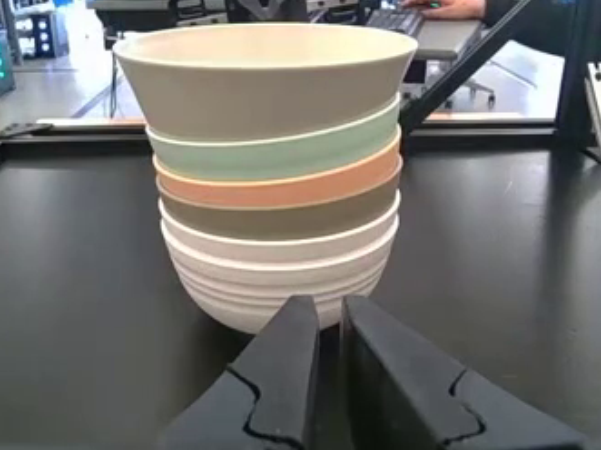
Tell me the along-axis distance from the gripper's tips to the mint green bowl located at (320,151). Give it in centimeters. -> 20.0
pointing line of jaws within 4 cm of the mint green bowl located at (320,151) -> yes
